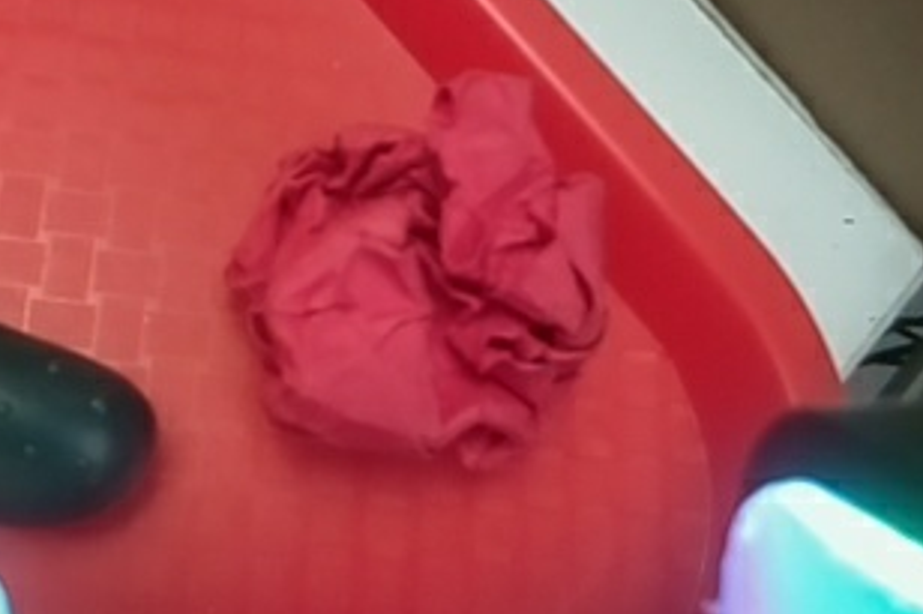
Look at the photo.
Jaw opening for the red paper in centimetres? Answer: Maybe 4.8 centimetres.
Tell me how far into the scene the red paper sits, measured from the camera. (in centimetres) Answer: 12.6 centimetres or so.
